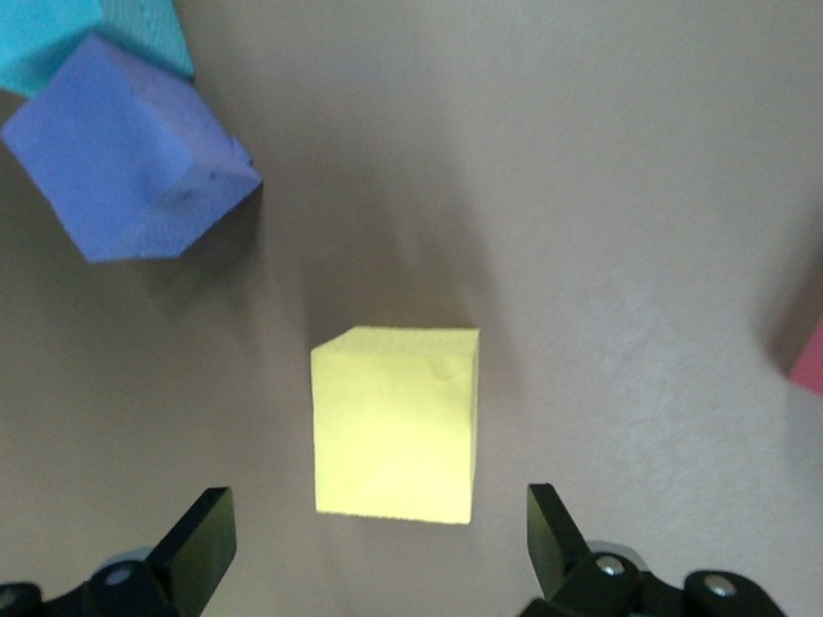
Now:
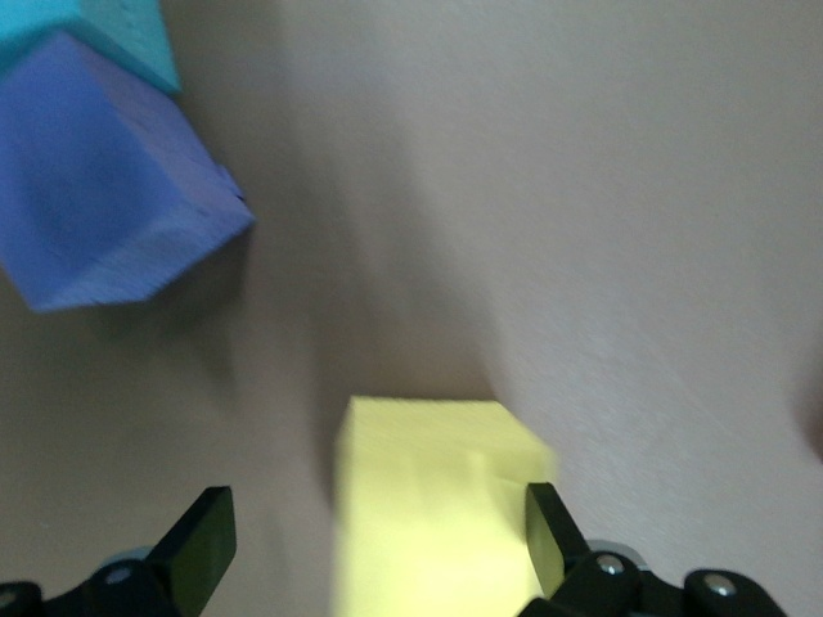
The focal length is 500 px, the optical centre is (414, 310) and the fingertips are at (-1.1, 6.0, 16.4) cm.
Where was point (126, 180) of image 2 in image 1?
[147, 152]
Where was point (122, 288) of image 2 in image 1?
[157, 244]
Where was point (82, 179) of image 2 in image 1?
[115, 154]
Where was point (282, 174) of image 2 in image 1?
[284, 140]
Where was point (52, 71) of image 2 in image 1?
[85, 67]
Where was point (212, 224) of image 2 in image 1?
[224, 186]
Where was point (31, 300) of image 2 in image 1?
[88, 253]
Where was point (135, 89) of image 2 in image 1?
[155, 76]
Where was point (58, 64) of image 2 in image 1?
[90, 62]
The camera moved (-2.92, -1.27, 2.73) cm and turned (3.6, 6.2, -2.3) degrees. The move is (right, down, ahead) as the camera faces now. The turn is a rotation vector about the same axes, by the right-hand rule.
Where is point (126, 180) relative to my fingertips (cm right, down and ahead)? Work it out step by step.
Match in image 1: (147, 152)
Lens distortion: small
With the camera's turn undone = (147, 152) rotated by (-3.6, -6.2, 2.3) degrees = (85, 165)
Parallax in x = 85 - 126 = -41 px
Pixels from centre = 85 - 414 = -329 px
Depth = (focal length * move right - pixels from centre * move ahead) / parallax = (500 * (-2.92) - (-329) * 2.73) / (-41) = (-1460 - (-898.17)) / (-41) = -561.83 / (-41) = 13.7 cm
Right of the camera = (x - centre x) * depth / focal length = (126 - 414) * 13.7 / 500 = -7.9 cm
Down from the camera = (y - centre y) * depth / focal length = (180 - 310) * 13.7 / 500 = -3.6 cm
Offset = (right, down, depth) - fingertips = (-7.9, -3.6, 13.7) - (-1.1, 6.0, 16.4) = (-6.8, -9.6, -2.7) cm
Between the fingers? no
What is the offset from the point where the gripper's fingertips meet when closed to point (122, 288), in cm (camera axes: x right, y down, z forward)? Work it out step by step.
Match in image 1: (157, 244)
Lens distortion: small
With the camera's turn undone = (157, 244) rotated by (-3.6, -6.2, 2.3) degrees = (89, 261)
Parallax in x = 89 - 122 = -33 px
Pixels from centre = 89 - 414 = -325 px
Depth = (focal length * move right - pixels from centre * move ahead) / parallax = (500 * (-2.92) - (-325) * 2.73) / (-33) = (-1460 - (-887.25)) / (-33) = -572.75 / (-33) = 17.4 cm
Right of the camera = (x - centre x) * depth / focal length = (122 - 414) * 17.4 / 500 = -10.2 cm
Down from the camera = (y - centre y) * depth / focal length = (288 - 310) * 17.4 / 500 = -0.8 cm
Offset = (right, down, depth) - fingertips = (-10.2, -0.8, 17.4) - (-1.1, 6.0, 16.4) = (-9.1, -6.8, 1.0) cm
Between the fingers? no
